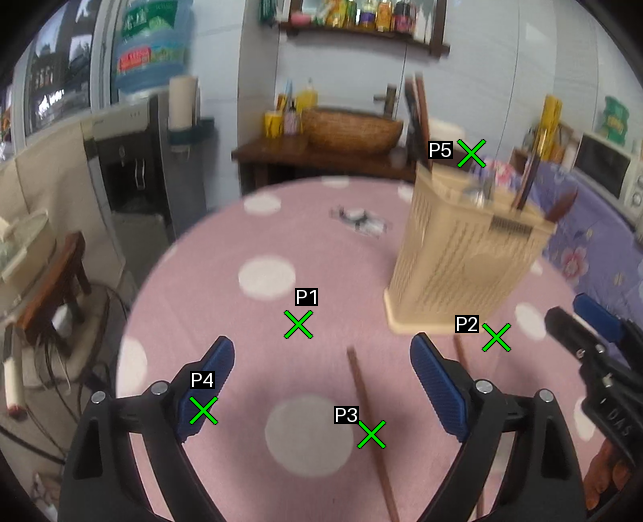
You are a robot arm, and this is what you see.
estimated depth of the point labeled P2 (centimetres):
24
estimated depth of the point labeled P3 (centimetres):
17
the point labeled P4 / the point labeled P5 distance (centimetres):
86
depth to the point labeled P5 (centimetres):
62
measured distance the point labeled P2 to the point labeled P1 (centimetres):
24
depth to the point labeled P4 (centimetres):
7
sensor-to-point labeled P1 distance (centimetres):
25
